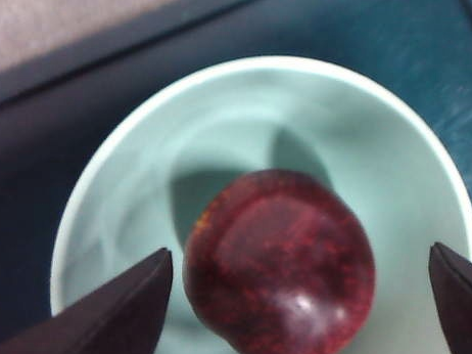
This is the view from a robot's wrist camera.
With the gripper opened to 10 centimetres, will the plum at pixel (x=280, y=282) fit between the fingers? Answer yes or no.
Yes
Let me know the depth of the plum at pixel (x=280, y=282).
Roughly 12.9 centimetres from the viewpoint.
